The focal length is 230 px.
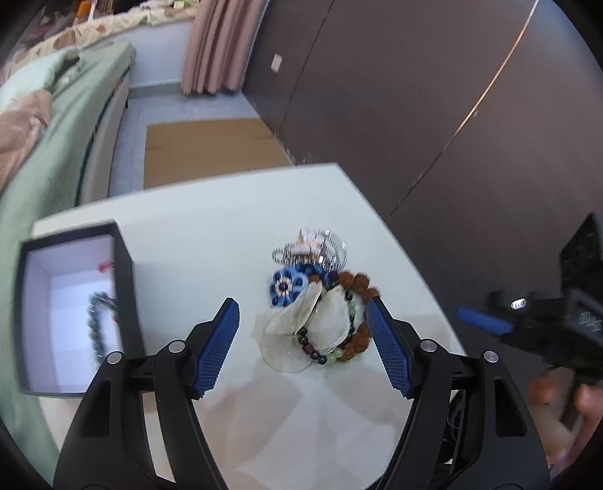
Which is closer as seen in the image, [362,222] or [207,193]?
[207,193]

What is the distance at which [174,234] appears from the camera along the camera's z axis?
0.203 m

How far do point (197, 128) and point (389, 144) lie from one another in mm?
964

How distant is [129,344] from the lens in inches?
3.99

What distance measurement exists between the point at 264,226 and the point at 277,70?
1217mm

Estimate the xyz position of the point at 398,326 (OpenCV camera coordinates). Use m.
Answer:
(0.040, 0.035, 0.087)

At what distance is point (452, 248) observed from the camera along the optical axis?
540 mm

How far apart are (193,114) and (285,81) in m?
0.571

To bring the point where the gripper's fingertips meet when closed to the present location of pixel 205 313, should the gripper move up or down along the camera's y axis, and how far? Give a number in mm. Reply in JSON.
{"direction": "down", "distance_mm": 25}

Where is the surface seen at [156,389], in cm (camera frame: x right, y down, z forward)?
(-4.4, 4.4, 4.9)

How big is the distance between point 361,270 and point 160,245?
21.3cm

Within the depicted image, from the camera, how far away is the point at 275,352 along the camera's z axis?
176mm

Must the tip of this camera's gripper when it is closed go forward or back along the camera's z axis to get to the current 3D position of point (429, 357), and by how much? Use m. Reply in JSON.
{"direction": "back", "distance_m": 0.066}

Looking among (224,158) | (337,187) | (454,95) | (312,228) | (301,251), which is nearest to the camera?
(301,251)

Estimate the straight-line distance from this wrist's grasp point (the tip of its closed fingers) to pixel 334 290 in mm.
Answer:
65

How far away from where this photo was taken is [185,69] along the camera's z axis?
100.0 centimetres

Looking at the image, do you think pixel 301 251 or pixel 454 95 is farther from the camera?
pixel 454 95

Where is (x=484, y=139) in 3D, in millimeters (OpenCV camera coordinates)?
(446, -250, 390)

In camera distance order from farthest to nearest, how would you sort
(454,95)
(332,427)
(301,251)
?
1. (454,95)
2. (301,251)
3. (332,427)

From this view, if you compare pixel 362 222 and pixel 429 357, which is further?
pixel 362 222

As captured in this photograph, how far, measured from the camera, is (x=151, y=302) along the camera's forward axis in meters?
0.160

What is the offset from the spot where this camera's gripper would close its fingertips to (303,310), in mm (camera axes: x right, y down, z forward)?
(2, 17, 41)

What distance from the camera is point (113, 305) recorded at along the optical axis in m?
0.140

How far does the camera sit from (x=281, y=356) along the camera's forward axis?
0.575 feet

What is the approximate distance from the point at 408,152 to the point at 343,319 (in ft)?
1.951

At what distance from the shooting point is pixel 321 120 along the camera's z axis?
863 mm

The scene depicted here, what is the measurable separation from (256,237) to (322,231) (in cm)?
7.9
